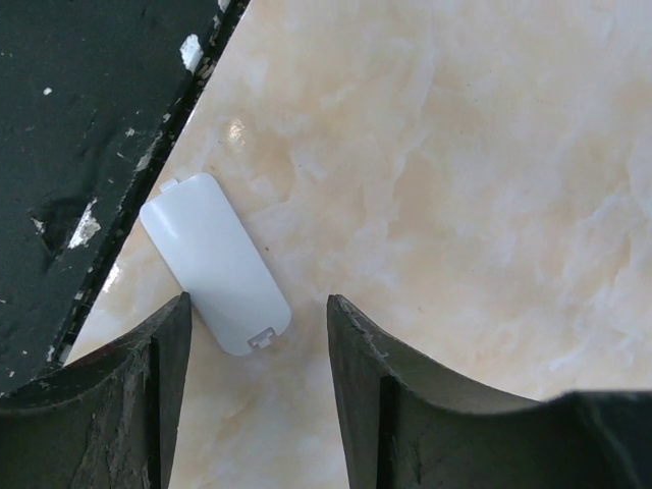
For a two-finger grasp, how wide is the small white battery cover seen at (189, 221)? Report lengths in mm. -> 28 mm.
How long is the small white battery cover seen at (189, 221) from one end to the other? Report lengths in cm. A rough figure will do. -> 7 cm.
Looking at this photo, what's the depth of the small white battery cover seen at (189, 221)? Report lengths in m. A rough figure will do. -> 0.14 m.
